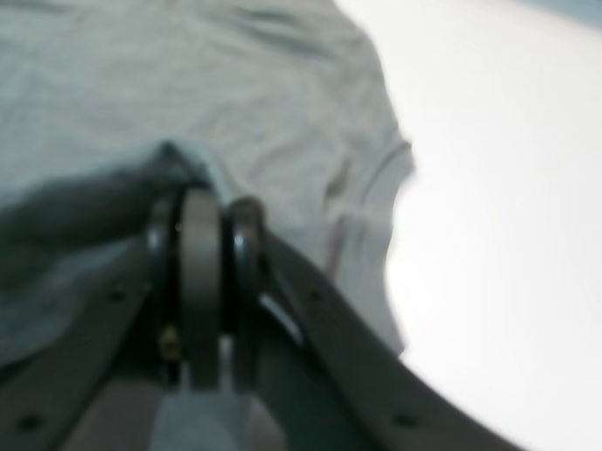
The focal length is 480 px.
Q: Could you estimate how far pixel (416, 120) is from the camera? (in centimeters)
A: 38.1cm
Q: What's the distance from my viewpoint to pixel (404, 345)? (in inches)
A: 10.4in
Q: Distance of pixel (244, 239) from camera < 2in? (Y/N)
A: N
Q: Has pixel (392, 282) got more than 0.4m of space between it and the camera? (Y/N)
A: N
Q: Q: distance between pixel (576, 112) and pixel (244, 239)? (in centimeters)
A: 44.5cm
